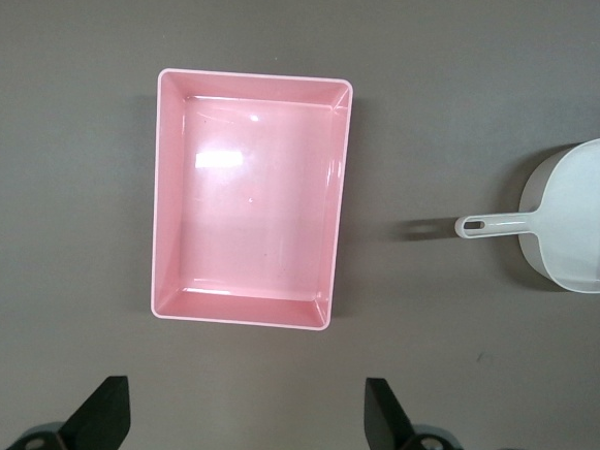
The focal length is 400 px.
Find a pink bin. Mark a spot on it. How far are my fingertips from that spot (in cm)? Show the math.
Where the fingertips would meet: at (247, 401), depth ≈ 16.4 cm
Pink bin: at (249, 199), depth ≈ 60.9 cm
Ahead = object depth − fingertip depth = 60.9 − 16.4 = 44.5 cm
Right of the fingertips ≈ -2.5 cm
Down from the fingertips ≈ -13.9 cm
Distance = √(ahead² + right² + down²) = √(44.5² + (-2.5)² + (-13.9)²) = 46.7 cm
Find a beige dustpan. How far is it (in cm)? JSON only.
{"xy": [564, 220], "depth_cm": 60.8}
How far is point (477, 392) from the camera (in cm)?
65.5
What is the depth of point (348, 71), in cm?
58.2
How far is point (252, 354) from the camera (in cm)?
64.7
